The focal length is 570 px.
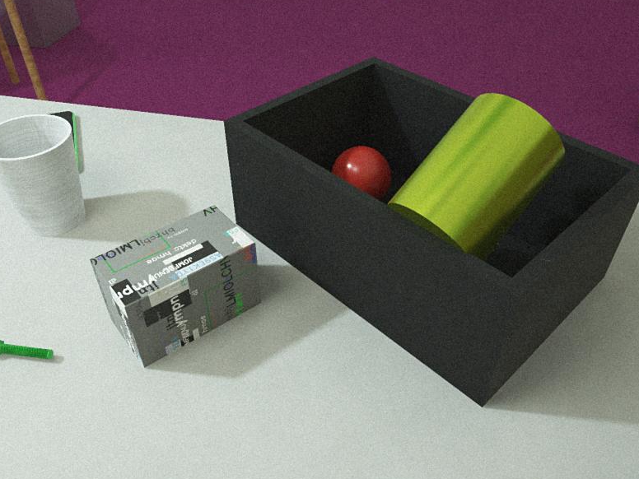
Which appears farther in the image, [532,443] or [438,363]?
[438,363]

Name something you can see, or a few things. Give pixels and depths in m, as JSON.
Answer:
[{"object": "bolt", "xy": [20, 350], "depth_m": 0.459}, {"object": "box", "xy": [179, 282], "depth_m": 0.431}, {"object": "cup", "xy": [41, 174], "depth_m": 0.524}, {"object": "mug", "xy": [482, 174], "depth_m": 0.382}]

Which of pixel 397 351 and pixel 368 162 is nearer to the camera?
pixel 397 351

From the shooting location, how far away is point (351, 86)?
0.60 metres

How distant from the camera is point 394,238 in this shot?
41.4cm

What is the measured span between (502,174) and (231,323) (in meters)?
0.25

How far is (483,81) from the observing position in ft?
7.39

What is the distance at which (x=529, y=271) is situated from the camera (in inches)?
14.52

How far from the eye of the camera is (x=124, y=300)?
41.4 cm

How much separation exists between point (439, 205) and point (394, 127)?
26.8 cm

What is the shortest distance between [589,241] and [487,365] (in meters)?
0.12

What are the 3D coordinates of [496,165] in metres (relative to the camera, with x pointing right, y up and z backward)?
(0.118, 0.049, -0.383)

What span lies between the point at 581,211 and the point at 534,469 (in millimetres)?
231

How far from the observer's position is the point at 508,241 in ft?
1.86

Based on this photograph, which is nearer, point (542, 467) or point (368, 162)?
point (542, 467)

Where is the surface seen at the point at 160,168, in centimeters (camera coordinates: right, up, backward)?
(-18.5, 8.3, -67.0)

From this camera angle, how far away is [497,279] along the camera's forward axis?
1.192ft

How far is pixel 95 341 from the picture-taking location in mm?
478
